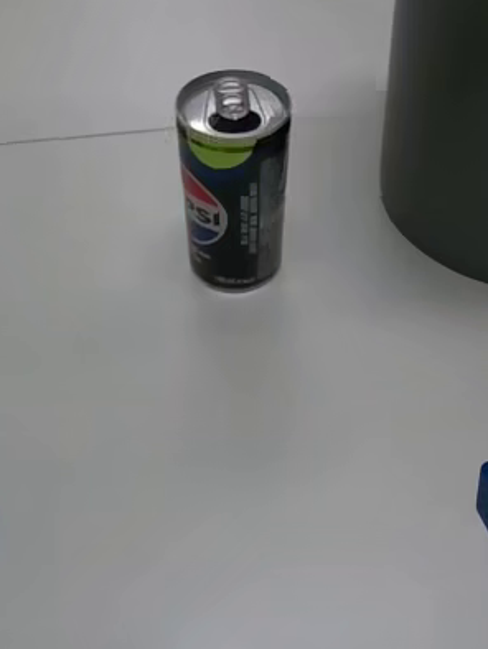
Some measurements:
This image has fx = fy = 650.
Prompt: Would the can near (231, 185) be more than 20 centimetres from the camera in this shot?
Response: yes

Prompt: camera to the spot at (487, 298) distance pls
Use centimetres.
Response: 35.0

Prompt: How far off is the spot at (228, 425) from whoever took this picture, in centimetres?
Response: 30.7

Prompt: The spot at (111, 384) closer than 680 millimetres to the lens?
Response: yes

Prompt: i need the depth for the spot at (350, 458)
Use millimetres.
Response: 297

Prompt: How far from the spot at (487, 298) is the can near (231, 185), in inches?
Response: 6.1

